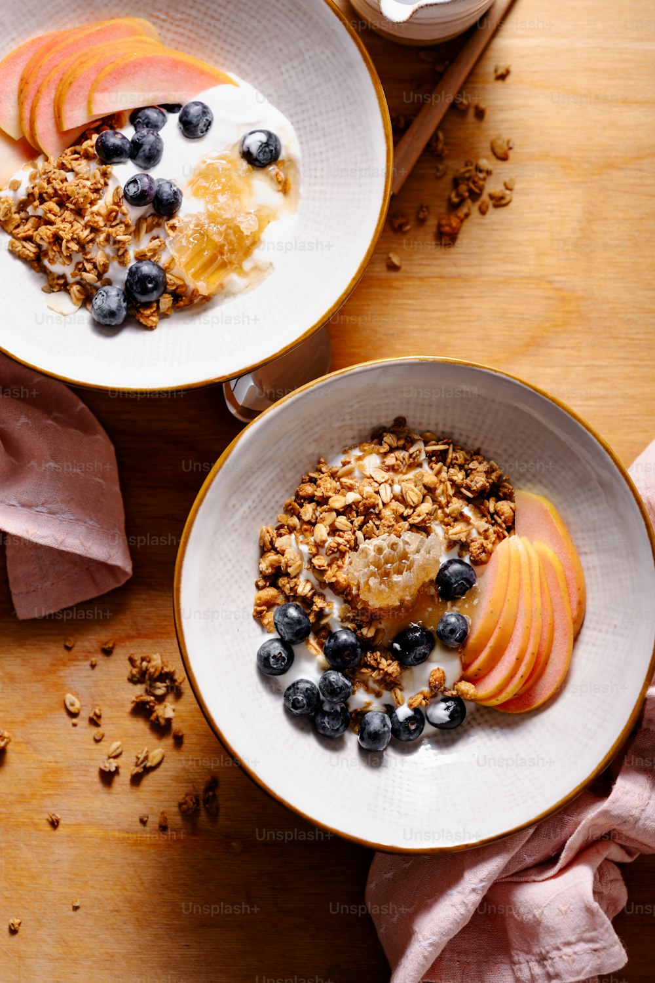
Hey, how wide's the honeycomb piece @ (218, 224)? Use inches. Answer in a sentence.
The estimated width of the honeycomb piece @ (218, 224) is 1.2 inches.
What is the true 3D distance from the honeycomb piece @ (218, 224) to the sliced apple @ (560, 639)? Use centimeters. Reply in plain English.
Straight-line distance, the honeycomb piece @ (218, 224) to the sliced apple @ (560, 639): 20.4 centimeters.
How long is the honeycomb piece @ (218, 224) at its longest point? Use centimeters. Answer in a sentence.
A ruler laid along the honeycomb piece @ (218, 224) would read about 5.4 centimeters.
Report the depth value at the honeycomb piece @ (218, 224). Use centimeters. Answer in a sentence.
Relative to the camera, the honeycomb piece @ (218, 224) sits at a depth of 46.9 centimeters.
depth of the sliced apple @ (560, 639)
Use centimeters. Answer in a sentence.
The camera is separated from the sliced apple @ (560, 639) by 46.0 centimeters.
